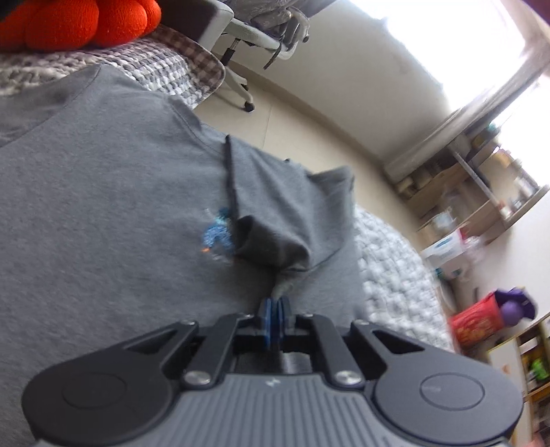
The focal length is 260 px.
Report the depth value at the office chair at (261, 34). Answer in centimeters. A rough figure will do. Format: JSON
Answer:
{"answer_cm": 94}
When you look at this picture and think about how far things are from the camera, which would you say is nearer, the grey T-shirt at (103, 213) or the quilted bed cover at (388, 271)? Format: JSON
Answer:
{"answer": "grey T-shirt"}
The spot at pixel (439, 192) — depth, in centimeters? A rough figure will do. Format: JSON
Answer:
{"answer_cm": 200}
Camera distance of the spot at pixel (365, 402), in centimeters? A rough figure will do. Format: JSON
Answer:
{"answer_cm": 5}
